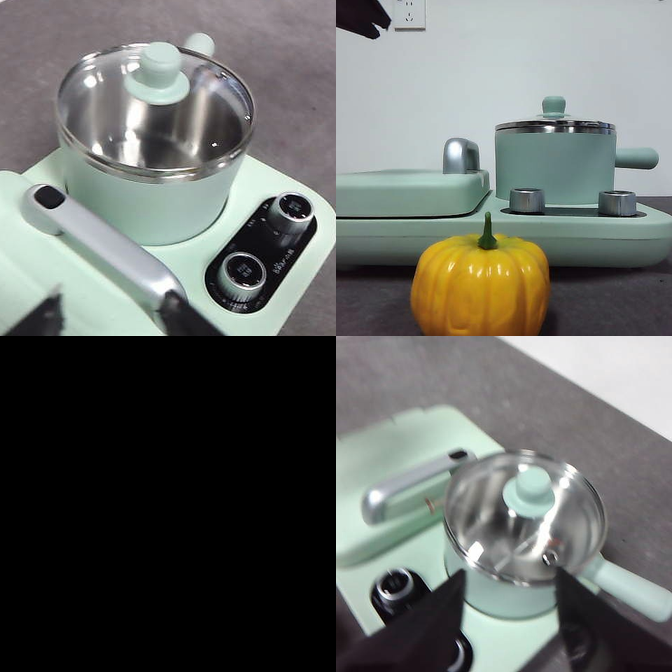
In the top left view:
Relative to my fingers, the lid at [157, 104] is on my right.
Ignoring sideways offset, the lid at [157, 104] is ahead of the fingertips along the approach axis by 21.0 cm.
